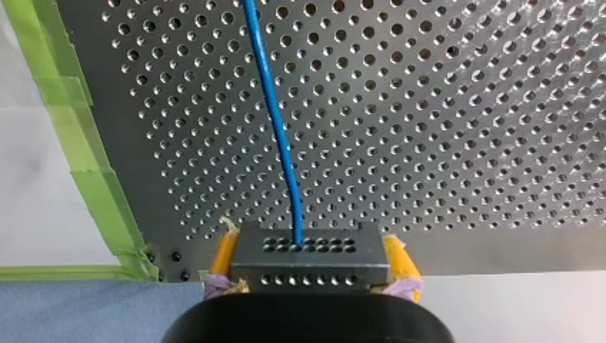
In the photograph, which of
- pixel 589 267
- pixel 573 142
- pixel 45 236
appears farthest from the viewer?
pixel 45 236

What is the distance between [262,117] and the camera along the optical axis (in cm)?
35.4

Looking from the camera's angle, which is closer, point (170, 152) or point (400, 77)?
point (400, 77)

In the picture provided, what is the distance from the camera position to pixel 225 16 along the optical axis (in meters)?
0.307

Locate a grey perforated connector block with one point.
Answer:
(310,266)

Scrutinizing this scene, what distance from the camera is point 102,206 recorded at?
42.2 centimetres

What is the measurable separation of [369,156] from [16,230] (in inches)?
14.75

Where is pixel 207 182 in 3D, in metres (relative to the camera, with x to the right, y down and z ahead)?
(-0.089, -0.001, 0.396)

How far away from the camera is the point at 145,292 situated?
1.767ft

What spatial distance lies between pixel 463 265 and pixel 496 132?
5.86 inches

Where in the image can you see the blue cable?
(277, 120)

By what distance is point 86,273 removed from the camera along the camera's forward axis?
19.17 inches

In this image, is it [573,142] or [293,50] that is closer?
[293,50]

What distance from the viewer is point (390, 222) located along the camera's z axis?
409 millimetres

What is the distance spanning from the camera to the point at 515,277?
44.0 centimetres

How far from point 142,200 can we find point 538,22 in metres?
0.361

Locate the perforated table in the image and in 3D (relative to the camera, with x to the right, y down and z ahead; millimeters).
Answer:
(463, 107), at (124, -59, 337)

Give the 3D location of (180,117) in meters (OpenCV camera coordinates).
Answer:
(-0.103, -0.055, 0.360)

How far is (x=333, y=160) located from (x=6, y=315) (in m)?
0.483

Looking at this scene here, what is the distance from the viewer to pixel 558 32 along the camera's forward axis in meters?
0.299
